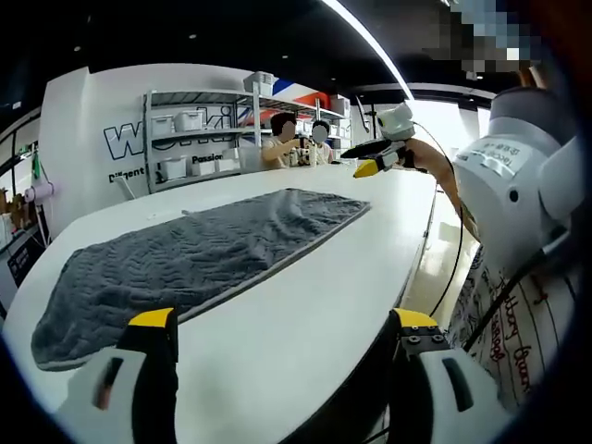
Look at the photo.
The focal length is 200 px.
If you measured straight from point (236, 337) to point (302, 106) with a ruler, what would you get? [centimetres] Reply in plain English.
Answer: The estimated distance from point (302, 106) to point (236, 337) is 395.1 cm.
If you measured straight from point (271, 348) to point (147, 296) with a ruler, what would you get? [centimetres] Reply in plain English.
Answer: The estimated distance from point (147, 296) to point (271, 348) is 13.9 cm.
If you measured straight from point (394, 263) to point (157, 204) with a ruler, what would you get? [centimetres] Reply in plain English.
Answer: The estimated distance from point (157, 204) to point (394, 263) is 76.7 cm.
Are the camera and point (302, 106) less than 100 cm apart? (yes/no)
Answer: No.
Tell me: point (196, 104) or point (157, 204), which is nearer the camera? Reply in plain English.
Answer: Comparing point (196, 104) and point (157, 204), the smaller distance from the camera belongs to point (157, 204).
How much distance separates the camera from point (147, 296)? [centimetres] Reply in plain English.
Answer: By my estimate, point (147, 296) is 15.3 cm from the camera.
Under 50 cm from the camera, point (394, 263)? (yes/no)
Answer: Yes.
